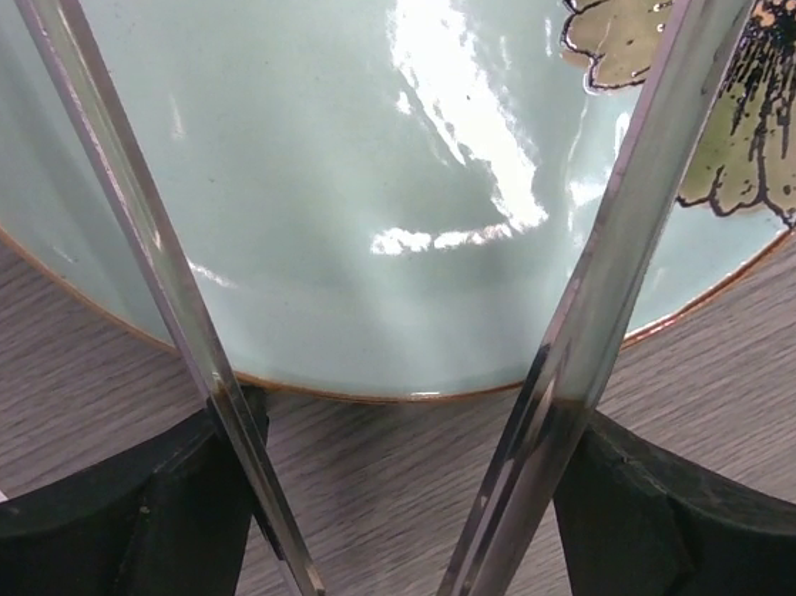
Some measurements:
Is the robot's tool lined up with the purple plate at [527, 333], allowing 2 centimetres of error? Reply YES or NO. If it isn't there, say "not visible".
not visible

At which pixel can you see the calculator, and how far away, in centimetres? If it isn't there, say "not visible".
not visible

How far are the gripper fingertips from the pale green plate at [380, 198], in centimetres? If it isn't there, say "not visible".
5.1

